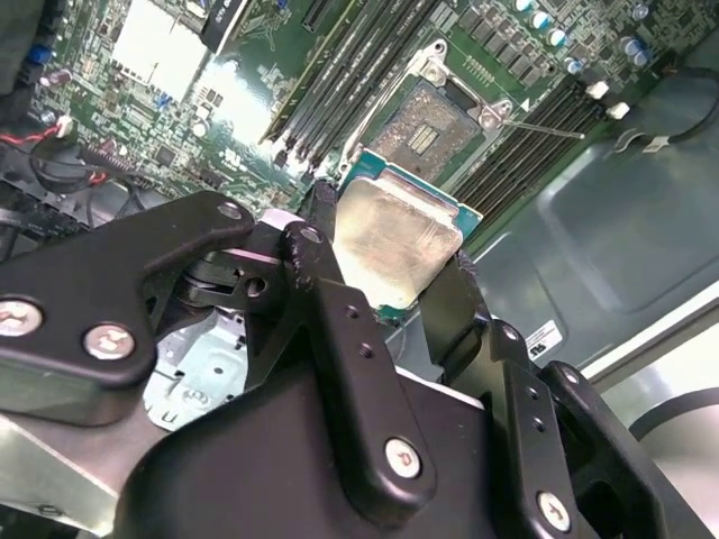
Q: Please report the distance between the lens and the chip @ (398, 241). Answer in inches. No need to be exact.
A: 6 in
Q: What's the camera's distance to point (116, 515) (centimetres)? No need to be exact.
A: 5 cm
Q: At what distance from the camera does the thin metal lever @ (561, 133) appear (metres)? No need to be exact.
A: 0.28 m
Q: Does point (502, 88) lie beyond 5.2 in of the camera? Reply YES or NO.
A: YES
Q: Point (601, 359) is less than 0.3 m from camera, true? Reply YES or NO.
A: YES
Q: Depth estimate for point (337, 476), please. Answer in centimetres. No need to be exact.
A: 6 cm
